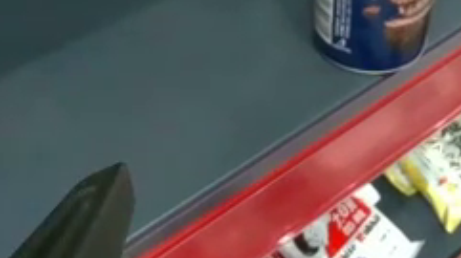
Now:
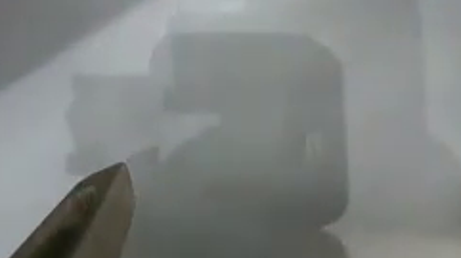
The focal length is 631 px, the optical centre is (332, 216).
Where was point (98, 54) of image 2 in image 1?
[135, 17]
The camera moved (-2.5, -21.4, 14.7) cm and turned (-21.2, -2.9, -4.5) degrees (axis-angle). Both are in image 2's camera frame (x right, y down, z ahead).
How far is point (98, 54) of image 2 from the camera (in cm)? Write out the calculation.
Match in image 1: (135, 17)
Lens distortion: small
With the camera's turn undone = (135, 17) rotated by (21.2, 2.9, 4.5) degrees = (160, -302)
Disparity in y = -302 - 54 = -356 px
Pixels from centre = -302 - 216 = -518 px
Depth = (focal length × move down - pixels from centre × move ahead) / disparity = (631 × (-21.4) - (-518) × 14.7) / (-356) = (-13503.4 - (-7614.6)) / (-356) = -5888.8 / (-356) = 16.5 cm
